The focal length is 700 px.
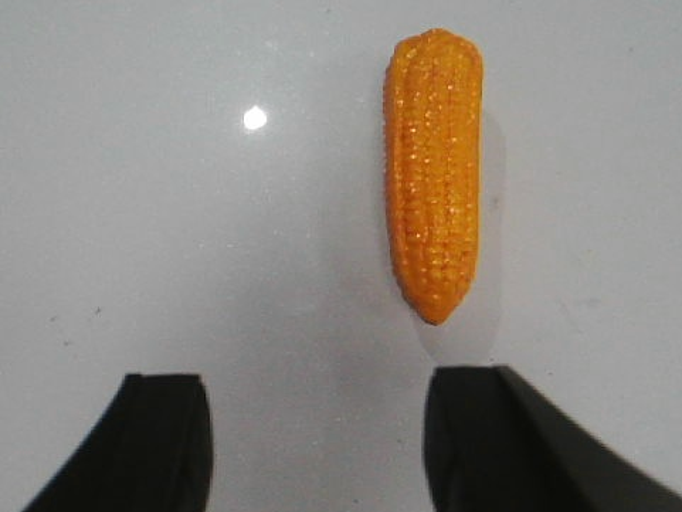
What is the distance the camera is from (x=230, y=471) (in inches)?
12.09

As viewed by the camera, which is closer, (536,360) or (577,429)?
(577,429)

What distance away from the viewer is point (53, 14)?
15.88 inches

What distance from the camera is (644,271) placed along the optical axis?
0.32m

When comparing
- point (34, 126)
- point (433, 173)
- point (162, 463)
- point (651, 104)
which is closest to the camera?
point (162, 463)

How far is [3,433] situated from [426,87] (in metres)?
0.25

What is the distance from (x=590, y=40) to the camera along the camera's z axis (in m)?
0.36

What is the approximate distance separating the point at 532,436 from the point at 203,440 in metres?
0.05

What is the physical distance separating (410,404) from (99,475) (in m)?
0.24

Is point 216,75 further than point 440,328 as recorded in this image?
Yes

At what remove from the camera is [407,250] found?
0.29 m

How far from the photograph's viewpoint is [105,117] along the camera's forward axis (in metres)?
0.38

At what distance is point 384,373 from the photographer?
31.5 cm

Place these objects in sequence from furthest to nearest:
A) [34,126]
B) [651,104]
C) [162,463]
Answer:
[34,126] > [651,104] > [162,463]

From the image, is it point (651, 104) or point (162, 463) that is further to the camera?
point (651, 104)

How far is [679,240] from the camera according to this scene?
12.69 inches

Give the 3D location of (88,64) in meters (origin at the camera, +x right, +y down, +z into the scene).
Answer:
(-0.143, -0.109, 0.388)

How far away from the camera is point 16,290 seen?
1.133 ft

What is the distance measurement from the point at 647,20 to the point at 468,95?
0.12m

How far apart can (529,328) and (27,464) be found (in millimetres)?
235

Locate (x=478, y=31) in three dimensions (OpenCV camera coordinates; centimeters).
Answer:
(7.2, -11.8, 37.0)

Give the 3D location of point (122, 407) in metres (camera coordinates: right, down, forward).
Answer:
(-0.031, 0.021, 0.098)

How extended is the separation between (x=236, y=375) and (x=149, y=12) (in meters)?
0.22
